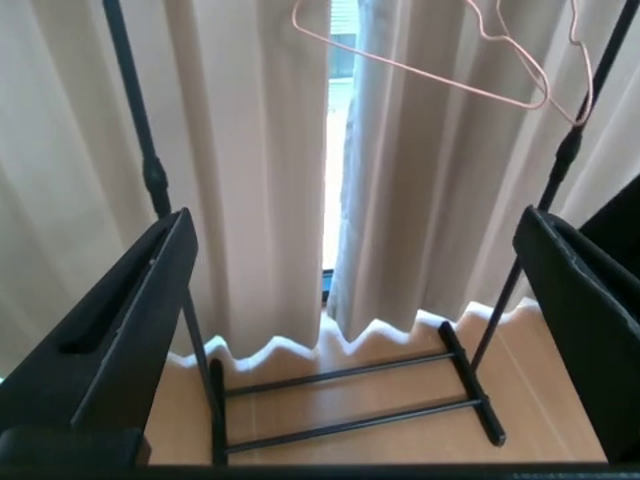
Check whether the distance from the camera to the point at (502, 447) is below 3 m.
Yes

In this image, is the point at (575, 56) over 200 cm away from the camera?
No

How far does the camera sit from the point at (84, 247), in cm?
About 100.5 cm from the camera.

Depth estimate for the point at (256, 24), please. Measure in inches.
29.7 in.

